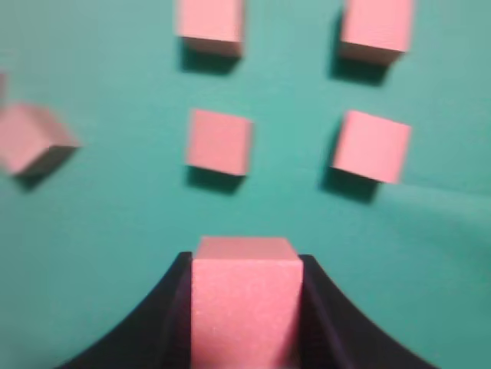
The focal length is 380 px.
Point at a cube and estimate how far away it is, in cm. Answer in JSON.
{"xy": [372, 144], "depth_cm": 19.0}
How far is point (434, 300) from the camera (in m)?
0.212
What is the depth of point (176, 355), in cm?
8.3
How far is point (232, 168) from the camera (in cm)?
19.7
